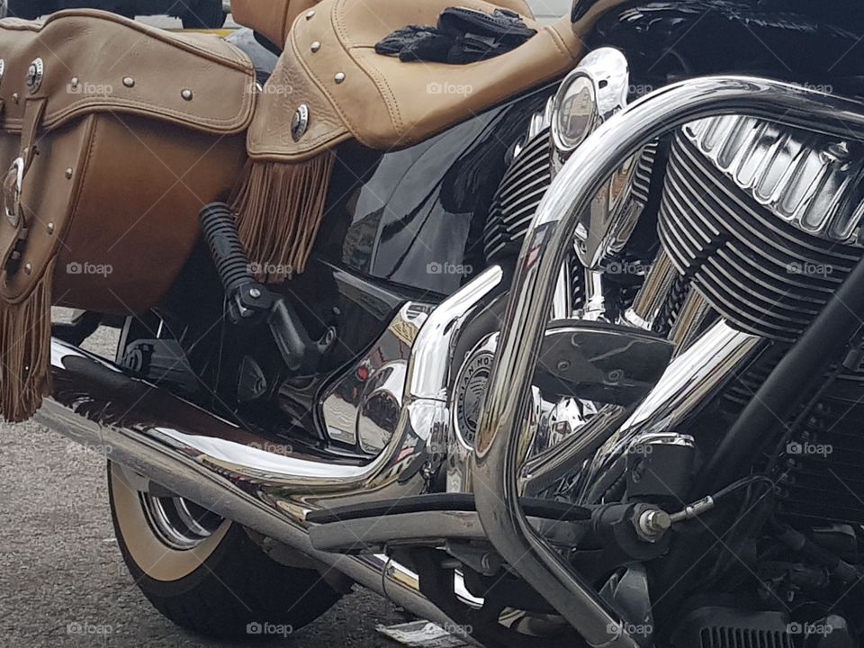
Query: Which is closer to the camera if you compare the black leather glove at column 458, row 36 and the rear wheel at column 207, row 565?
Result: The black leather glove.
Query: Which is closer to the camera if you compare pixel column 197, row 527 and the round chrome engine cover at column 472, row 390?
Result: The round chrome engine cover at column 472, row 390.
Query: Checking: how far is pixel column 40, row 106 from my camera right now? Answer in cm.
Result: Roughly 335.5 centimetres from the viewpoint.
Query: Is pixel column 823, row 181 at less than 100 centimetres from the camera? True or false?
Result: false
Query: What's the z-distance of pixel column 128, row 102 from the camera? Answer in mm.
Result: Roughly 3265 millimetres.
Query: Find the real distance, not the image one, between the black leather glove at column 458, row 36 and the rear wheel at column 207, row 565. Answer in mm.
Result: Roughly 1106 millimetres in a straight line.
